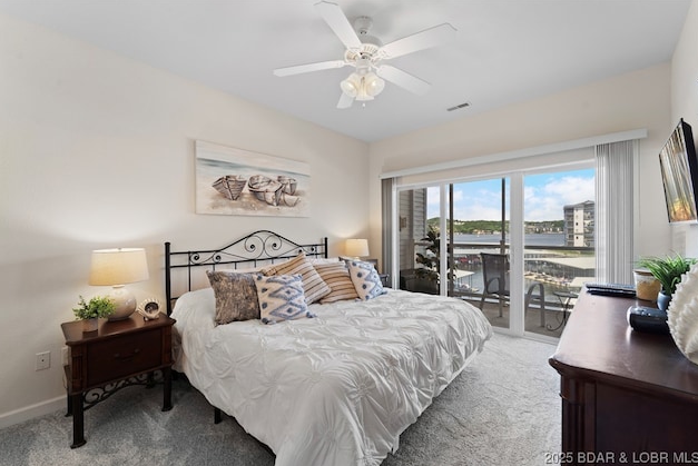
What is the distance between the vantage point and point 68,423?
200 centimetres

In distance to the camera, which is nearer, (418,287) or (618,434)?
(618,434)

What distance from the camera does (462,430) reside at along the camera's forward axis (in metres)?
1.91

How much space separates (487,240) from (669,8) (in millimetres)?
2457

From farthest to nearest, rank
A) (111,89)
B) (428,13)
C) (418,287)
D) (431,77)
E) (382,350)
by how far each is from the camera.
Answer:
(418,287) > (431,77) > (111,89) > (428,13) > (382,350)

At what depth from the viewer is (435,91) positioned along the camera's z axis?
3084 millimetres

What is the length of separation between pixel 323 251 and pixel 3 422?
295 centimetres

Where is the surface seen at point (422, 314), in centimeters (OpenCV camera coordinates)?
(56, 62, 227)

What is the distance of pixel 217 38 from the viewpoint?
7.30 feet

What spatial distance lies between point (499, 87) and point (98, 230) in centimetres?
379

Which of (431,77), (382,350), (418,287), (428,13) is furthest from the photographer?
(418,287)

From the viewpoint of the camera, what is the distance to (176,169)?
2.73 m

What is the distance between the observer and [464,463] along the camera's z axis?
1660 millimetres

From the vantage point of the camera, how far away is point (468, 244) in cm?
400

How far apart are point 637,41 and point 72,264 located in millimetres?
4572

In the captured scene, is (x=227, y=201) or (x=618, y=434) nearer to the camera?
(x=618, y=434)

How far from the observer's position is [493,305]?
3.85 meters

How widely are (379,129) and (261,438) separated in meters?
3.76

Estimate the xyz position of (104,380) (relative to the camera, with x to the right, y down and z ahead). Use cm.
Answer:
(-155, 94, 188)

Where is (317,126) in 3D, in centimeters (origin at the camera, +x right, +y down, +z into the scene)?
(-41, -141, 396)

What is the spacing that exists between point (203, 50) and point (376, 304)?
2.50 metres

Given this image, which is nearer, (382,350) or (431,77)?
(382,350)

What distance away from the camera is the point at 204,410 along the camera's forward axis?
2114 mm
